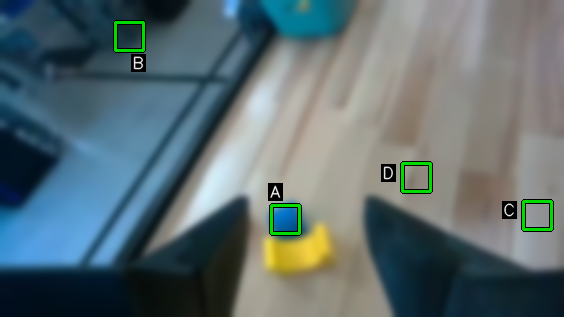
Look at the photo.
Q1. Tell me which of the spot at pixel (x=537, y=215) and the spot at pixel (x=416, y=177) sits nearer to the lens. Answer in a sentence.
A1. Between the spot at pixel (x=537, y=215) and the spot at pixel (x=416, y=177), the one that comes first in depth is the spot at pixel (x=537, y=215).

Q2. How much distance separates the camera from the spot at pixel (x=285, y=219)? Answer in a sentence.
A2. The estimated depth of the spot at pixel (x=285, y=219) from the camera is 28.8 centimeters.

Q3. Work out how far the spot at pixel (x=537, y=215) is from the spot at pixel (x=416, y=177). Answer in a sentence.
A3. The estimated distance from the spot at pixel (x=416, y=177) to the spot at pixel (x=537, y=215) is 9.6 centimeters.

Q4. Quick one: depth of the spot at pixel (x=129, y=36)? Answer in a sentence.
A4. In this image, the depth of the spot at pixel (x=129, y=36) is roughly 322.8 centimeters.

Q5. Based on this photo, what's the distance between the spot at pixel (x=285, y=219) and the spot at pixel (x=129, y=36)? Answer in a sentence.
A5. distance from the spot at pixel (x=285, y=219) to the spot at pixel (x=129, y=36) is roughly 373.7 centimeters

